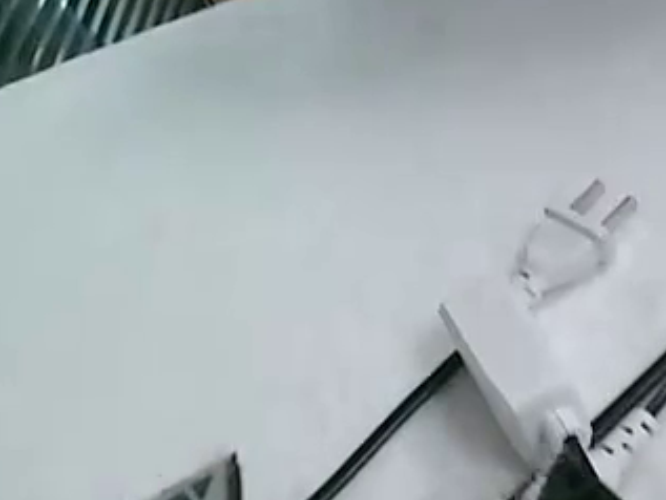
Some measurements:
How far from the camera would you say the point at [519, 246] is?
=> Approximately 11.8 inches.
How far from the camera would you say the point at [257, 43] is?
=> Approximately 17.7 inches.
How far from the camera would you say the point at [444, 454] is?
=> Approximately 10.3 inches.
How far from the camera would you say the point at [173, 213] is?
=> Approximately 15.5 inches.
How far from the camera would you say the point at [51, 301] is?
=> Approximately 15.4 inches.
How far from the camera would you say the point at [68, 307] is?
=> Approximately 15.0 inches.
